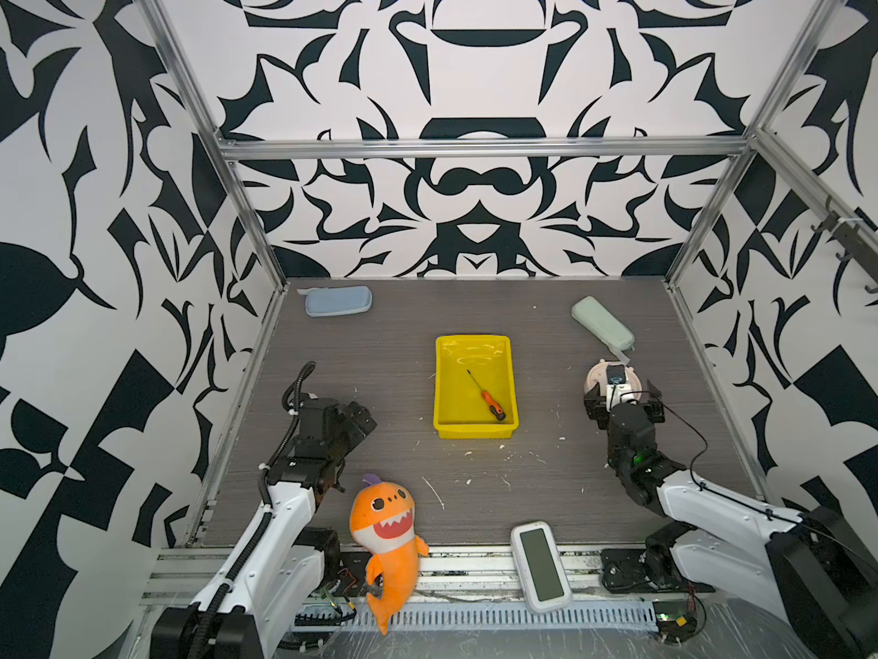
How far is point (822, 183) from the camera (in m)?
0.77
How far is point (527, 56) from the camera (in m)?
0.82
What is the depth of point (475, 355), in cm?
105.8
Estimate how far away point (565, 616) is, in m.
0.71
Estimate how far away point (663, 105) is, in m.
0.90
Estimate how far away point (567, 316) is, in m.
1.15
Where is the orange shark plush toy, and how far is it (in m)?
(382, 514), 0.741 m
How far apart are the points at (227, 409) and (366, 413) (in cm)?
45.4
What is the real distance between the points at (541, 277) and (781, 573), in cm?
94.1
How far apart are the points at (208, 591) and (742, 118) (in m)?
1.25
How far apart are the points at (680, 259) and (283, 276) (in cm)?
118.0
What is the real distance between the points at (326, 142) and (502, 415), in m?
0.74
